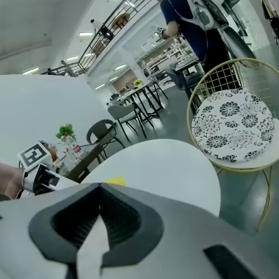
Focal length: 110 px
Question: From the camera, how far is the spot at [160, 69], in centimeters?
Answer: 384.4 cm.

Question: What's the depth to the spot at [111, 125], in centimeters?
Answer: 192.0 cm.

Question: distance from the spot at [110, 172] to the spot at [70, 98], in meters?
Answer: 3.023 m.

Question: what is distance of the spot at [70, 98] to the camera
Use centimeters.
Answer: 253.6 cm.

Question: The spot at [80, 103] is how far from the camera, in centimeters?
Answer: 276.2 cm.

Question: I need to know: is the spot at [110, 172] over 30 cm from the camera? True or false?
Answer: True.

